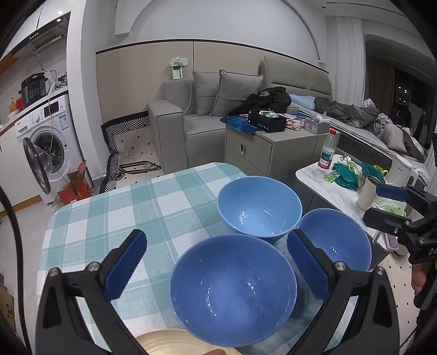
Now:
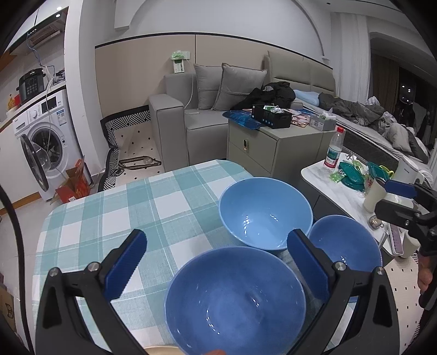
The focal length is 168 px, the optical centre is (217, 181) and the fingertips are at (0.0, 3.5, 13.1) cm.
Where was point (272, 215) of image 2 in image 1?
[266, 210]
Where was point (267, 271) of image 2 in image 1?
[261, 258]
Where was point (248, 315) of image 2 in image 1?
[244, 298]
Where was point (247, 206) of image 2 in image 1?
[243, 202]
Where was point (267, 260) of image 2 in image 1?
[261, 247]
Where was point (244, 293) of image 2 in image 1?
[240, 278]
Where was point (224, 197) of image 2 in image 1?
[221, 194]
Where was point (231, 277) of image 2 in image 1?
[228, 264]
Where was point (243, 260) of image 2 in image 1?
[239, 246]
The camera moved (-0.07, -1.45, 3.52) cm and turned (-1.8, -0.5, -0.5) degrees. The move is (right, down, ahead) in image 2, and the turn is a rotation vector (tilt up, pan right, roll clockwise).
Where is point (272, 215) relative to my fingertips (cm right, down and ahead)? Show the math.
Match in image 1: (266, 210)
Lens distortion: small
Corrected for the turn = (266, 210) rotated by (1.8, 0.5, 0.5) degrees = (267, 205)
Parallax in y = 205 - 215 = -10 px
Pixels from centre = 205 - 181 = 24 px
Depth = (focal length × move down - pixels from centre × move ahead) / parallax = (168 × (-1.45) - 24 × 3.52) / (-10) = (-243.6 - 84.48) / (-10) = -328.08 / (-10) = 32.8 cm
Right of the camera ≈ 11.4 cm
Down from the camera ≈ 7.0 cm
Offset = (right, down, depth) - fingertips = (11.4, 7.0, 32.8) - (0.0, 3.5, 13.1) = (11.4, 3.5, 19.7) cm
Would the fingertips close on that exact spot? no
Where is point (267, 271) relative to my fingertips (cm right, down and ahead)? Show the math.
Match in image 1: (261, 258)
Lens distortion: too large to triangulate
Estimated depth ≈ 19.7 cm
Right of the camera ≈ 6.8 cm
Down from the camera ≈ 12.3 cm
Offset = (right, down, depth) - fingertips = (6.8, 12.3, 19.7) - (0.0, 3.5, 13.1) = (6.8, 8.8, 6.6) cm
Would the fingertips close on that exact spot? no
